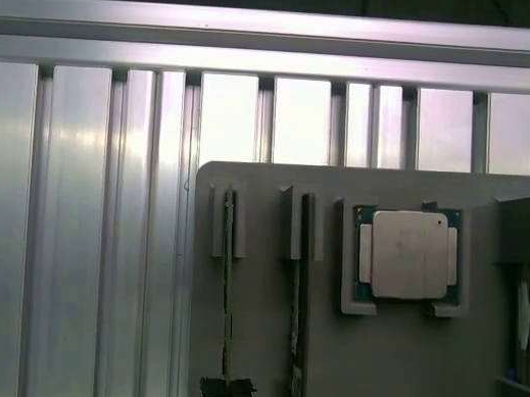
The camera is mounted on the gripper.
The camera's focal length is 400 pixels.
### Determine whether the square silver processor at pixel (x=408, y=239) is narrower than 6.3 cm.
Yes.

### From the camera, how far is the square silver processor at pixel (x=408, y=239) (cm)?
About 19.6 cm.

